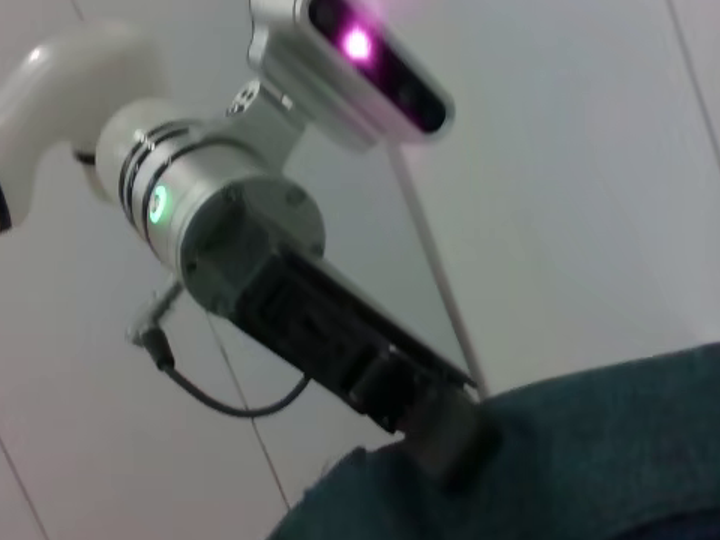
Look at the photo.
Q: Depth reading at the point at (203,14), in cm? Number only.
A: 133
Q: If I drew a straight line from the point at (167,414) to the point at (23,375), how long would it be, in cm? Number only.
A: 22
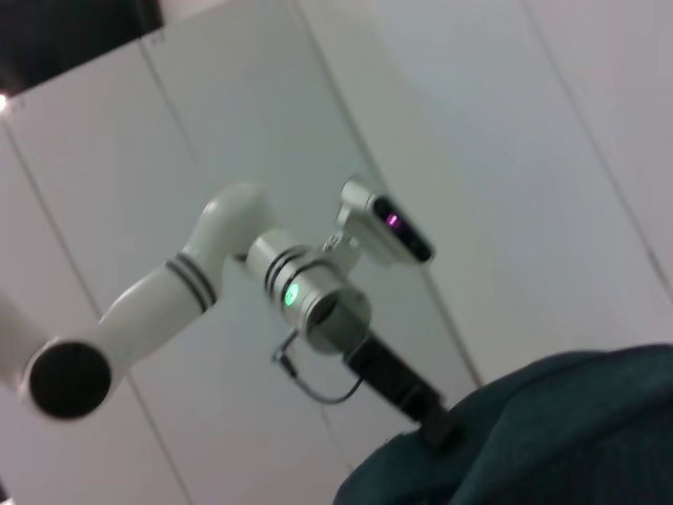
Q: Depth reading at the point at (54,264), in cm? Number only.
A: 145
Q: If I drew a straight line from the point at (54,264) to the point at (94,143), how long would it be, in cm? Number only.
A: 29
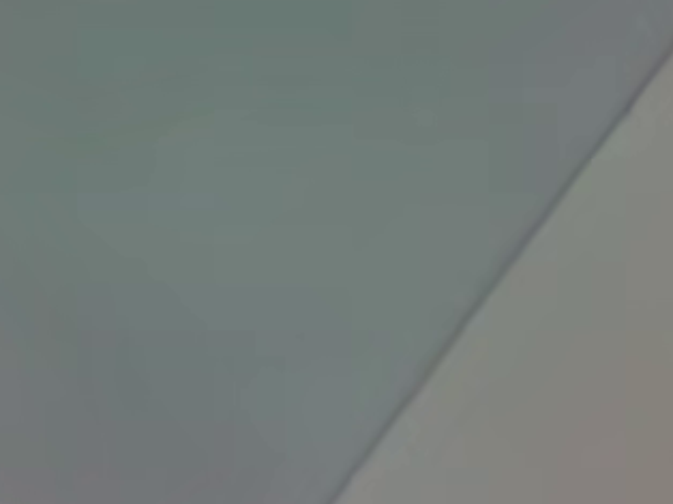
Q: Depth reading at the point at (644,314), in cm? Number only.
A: 34
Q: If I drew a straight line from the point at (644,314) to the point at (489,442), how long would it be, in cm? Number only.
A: 7
